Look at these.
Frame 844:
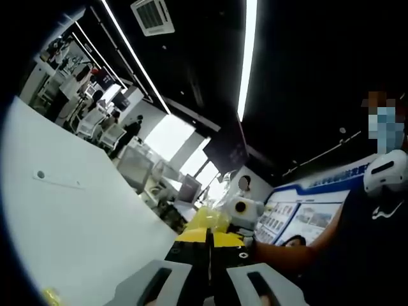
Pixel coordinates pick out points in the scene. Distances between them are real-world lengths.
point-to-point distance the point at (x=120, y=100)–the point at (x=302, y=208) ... 439 cm
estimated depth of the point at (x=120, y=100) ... 242 cm
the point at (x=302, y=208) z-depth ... 179 cm
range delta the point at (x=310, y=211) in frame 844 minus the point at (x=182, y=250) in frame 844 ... 145 cm
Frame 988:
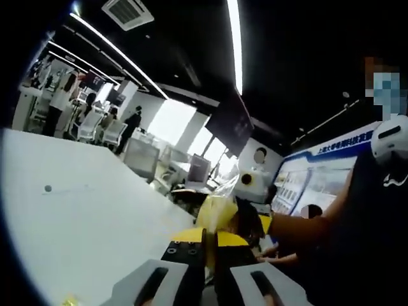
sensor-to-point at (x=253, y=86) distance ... 233 cm
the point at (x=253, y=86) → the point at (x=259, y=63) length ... 70 cm
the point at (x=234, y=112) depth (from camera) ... 87 cm
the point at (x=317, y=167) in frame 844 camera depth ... 204 cm
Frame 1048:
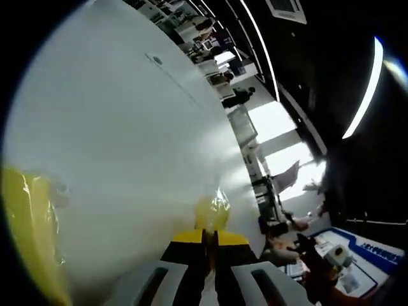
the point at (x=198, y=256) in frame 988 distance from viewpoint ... 7 cm
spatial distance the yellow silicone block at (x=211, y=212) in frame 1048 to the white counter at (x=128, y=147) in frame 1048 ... 11 cm
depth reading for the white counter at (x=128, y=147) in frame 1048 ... 12 cm
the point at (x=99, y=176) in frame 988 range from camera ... 51 cm
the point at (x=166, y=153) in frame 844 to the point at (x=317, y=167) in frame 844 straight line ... 443 cm
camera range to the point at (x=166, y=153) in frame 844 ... 453 cm
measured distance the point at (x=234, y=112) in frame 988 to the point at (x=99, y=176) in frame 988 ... 91 cm
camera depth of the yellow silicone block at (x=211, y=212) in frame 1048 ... 13 cm
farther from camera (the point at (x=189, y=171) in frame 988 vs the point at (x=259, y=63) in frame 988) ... the point at (x=259, y=63) in frame 988
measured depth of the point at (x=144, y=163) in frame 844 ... 142 cm
